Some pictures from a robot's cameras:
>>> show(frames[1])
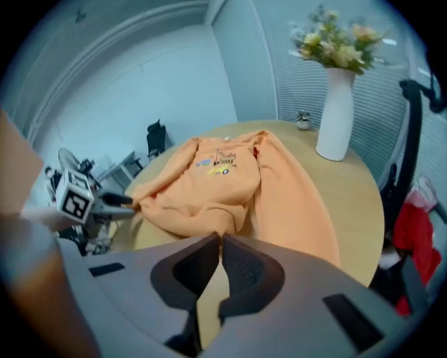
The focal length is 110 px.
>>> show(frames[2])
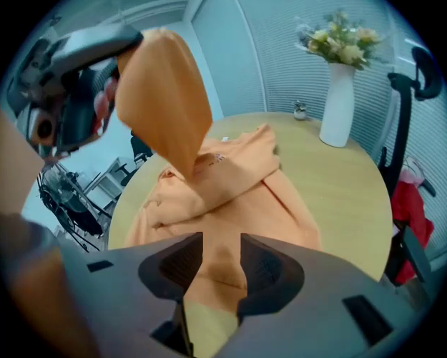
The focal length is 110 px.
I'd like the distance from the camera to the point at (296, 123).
0.40 meters
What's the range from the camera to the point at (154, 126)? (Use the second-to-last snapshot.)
1.62 meters
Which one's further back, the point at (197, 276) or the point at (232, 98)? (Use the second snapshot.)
the point at (232, 98)
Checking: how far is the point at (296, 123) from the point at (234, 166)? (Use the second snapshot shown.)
0.41 meters
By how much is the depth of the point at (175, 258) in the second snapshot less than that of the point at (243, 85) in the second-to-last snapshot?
1.22 meters
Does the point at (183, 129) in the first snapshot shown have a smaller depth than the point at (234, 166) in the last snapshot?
no
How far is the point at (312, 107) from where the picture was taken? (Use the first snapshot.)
0.63 meters
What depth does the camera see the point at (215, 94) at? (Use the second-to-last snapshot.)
1.70 meters
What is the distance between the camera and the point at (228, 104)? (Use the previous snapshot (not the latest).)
1.84 meters
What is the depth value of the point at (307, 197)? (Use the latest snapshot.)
0.17 meters
